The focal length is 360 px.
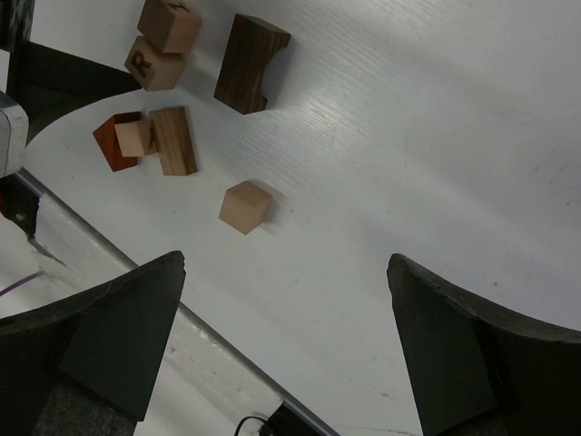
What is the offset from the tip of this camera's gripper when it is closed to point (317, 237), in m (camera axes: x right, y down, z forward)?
(0.022, 0.000, 0.153)

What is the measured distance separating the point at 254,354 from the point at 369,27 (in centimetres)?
33.6

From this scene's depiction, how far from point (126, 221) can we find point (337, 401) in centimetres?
30.5

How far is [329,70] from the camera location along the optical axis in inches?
9.76

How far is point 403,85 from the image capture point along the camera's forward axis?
9.09 inches

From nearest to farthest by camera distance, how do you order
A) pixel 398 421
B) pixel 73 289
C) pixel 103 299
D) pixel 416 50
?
pixel 103 299
pixel 416 50
pixel 398 421
pixel 73 289

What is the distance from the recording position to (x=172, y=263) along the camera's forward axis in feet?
0.448

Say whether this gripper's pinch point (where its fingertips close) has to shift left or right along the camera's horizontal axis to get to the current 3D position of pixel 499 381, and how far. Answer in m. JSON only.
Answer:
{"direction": "right", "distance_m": 0.043}

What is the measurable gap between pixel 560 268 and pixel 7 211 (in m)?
0.645

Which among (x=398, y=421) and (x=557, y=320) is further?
(x=398, y=421)

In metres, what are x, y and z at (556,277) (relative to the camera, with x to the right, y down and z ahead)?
(0.169, 0.040, 0.231)

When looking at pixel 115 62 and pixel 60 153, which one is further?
pixel 60 153

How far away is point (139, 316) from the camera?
0.108 metres

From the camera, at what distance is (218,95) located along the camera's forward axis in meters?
0.262

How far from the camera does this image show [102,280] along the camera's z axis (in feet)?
1.549

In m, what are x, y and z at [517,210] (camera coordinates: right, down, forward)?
(0.141, -0.004, 0.227)

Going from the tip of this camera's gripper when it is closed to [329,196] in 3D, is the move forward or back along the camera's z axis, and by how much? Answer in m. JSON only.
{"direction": "forward", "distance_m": 0.135}

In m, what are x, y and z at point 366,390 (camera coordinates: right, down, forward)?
(0.066, 0.167, 0.340)

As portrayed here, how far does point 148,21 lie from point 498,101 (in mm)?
250

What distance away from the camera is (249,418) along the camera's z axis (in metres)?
0.434

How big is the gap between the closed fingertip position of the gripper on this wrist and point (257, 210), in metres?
0.147

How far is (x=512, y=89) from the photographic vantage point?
205 mm

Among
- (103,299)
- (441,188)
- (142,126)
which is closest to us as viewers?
(103,299)

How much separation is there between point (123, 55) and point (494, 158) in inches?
12.67

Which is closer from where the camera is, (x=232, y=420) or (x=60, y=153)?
(x=60, y=153)

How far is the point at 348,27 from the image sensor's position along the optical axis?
0.232m

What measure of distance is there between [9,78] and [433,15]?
26.9 centimetres
